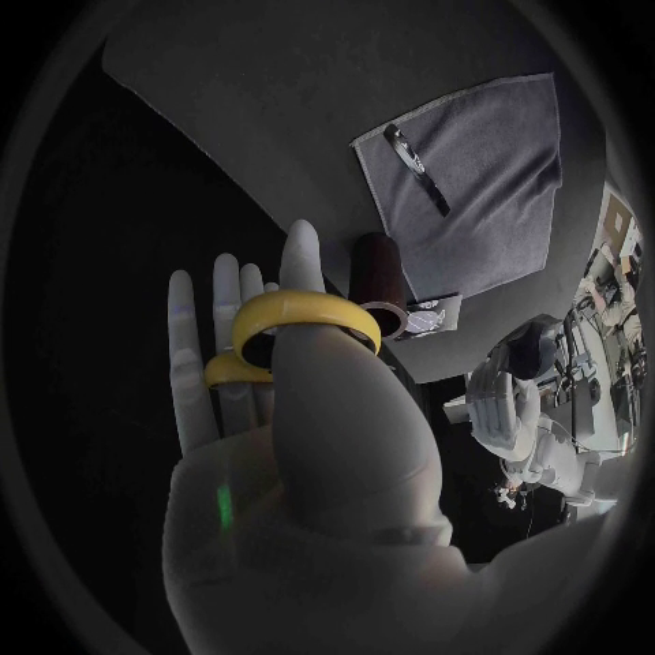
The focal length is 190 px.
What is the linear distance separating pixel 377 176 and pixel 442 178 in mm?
88

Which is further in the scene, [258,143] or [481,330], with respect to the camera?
[481,330]

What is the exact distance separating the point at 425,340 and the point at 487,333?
19.4 cm

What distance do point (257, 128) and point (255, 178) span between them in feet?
0.19

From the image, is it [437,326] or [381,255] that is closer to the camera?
[381,255]

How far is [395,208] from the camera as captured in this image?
0.734 feet

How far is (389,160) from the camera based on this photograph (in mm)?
178

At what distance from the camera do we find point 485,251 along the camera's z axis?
233mm

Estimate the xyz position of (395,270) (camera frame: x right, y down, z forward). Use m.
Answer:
(0.094, -0.058, 0.229)

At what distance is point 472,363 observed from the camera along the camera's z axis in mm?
531

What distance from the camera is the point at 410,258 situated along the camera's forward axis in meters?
0.28

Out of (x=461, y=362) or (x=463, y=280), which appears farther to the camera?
(x=461, y=362)

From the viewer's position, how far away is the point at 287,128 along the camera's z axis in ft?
0.55

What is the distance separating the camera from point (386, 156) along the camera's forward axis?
0.17 meters

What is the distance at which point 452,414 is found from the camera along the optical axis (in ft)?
4.62

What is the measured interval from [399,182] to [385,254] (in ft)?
0.26

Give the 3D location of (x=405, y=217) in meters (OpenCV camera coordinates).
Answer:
(0.117, -0.123, 0.231)
